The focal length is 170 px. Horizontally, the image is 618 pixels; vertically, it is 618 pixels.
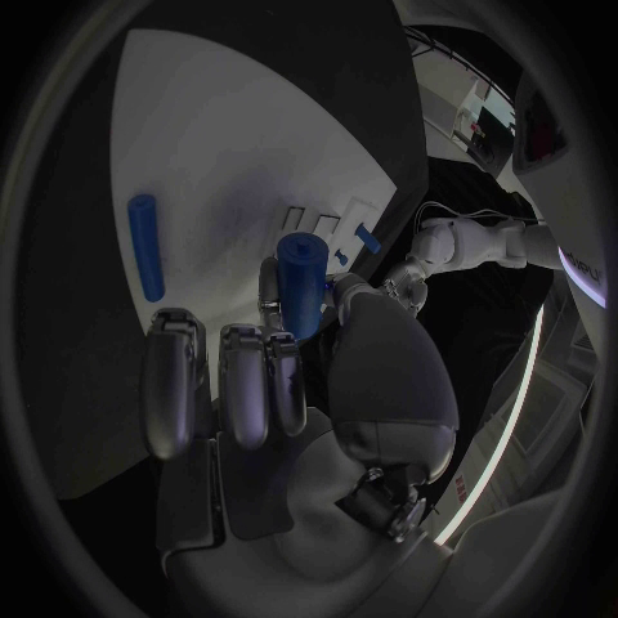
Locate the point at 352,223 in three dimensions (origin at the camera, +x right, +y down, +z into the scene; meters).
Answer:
(0.074, -0.106, 0.254)

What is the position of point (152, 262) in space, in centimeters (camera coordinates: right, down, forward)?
(-8.4, -2.0, 7.2)

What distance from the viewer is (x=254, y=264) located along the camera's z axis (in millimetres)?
157

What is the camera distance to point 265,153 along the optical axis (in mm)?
94

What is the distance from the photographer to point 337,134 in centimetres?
11.9

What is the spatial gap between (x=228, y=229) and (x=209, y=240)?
0.050 ft

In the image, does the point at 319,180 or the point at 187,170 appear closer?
the point at 187,170

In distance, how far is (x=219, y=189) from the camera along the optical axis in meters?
0.089

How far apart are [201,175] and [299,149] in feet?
0.235

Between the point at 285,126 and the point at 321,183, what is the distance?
0.066 meters

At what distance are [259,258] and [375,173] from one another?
18.8cm

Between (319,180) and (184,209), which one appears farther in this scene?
(319,180)

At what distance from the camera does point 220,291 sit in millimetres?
147

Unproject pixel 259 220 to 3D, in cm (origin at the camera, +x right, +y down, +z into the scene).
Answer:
(-3.6, -5.6, 12.8)

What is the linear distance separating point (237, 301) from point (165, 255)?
0.090 m

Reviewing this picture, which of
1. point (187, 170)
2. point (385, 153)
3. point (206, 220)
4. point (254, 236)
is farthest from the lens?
point (385, 153)

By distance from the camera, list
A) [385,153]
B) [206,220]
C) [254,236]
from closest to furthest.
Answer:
[206,220] < [254,236] < [385,153]

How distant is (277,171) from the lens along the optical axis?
110 millimetres

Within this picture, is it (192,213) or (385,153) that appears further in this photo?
(385,153)

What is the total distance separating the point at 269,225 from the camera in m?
0.139

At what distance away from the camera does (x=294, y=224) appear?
15.8 cm

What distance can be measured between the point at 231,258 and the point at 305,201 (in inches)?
3.12

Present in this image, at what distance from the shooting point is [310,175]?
0.438ft
